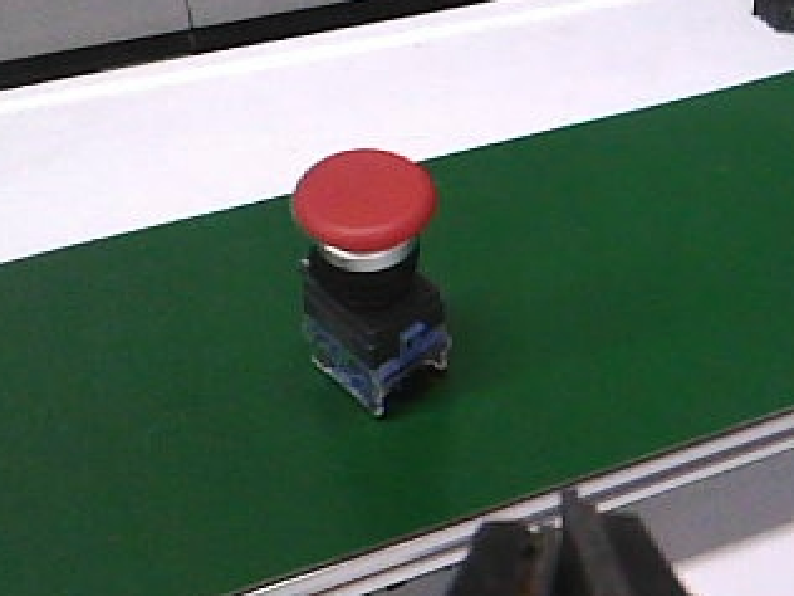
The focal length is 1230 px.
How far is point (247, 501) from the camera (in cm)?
35.1
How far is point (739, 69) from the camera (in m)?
0.603
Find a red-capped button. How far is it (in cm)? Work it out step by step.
Position in the image: (363, 202)
Edge pixels: (292, 201), (435, 201)
Span in the image = 435 - 292 = 143 px
True span ~ 3.7 cm
Distance from the camera = focal length * true span / span in the image = 1230 * 3.7 / 143 = 31.8 cm
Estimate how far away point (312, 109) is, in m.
0.568
